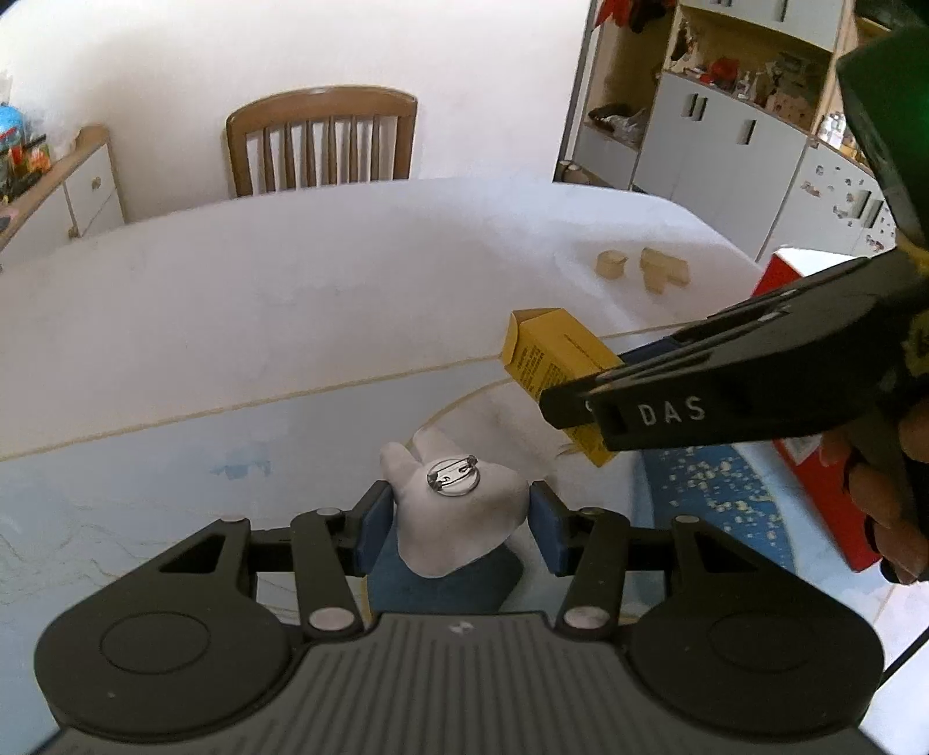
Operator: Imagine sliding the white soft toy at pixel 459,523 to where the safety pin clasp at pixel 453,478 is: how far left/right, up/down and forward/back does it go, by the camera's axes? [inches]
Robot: left by 0.1 inches, up by 0.5 inches and forward by 0.3 inches
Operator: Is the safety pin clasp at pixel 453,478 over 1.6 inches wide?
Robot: no
